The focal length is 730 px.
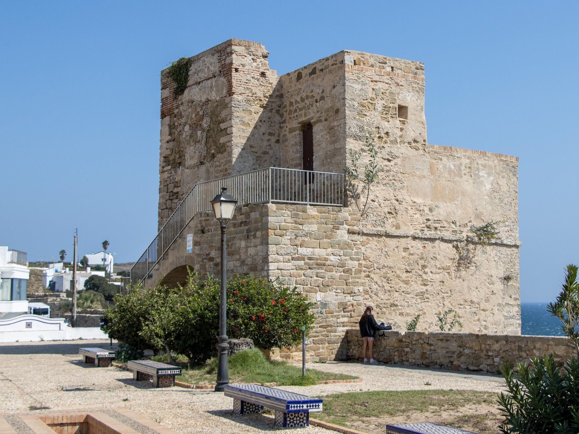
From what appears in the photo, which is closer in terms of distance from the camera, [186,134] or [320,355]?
[320,355]

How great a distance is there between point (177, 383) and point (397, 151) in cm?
837

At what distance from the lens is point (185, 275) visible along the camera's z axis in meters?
18.9

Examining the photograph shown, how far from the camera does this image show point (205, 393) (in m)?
10.8

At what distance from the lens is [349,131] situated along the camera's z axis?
1691 cm

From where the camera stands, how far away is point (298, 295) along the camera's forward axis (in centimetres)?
1435

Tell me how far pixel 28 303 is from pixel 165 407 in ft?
141

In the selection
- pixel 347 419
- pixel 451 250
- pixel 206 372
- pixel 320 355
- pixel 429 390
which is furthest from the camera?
pixel 451 250

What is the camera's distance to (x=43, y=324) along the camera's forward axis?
28087 mm

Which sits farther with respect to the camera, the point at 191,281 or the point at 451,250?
the point at 451,250

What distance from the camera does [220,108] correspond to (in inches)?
743

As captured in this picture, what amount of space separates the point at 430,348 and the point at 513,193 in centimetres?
759

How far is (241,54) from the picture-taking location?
18548mm

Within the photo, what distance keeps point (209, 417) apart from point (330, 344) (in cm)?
742

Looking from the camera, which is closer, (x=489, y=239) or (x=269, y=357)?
(x=269, y=357)

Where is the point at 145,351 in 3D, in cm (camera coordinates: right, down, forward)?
(-367, 342, 1876)

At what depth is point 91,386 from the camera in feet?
38.4

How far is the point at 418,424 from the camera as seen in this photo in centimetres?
651

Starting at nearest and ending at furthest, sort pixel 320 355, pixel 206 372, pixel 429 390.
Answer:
pixel 429 390 → pixel 206 372 → pixel 320 355

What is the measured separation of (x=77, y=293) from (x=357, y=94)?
4965 centimetres

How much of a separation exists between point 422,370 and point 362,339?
88.4 inches

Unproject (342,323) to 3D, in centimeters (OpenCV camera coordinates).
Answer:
(117, 235, 1602)

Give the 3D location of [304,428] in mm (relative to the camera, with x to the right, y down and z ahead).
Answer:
(164, 2280, 7876)
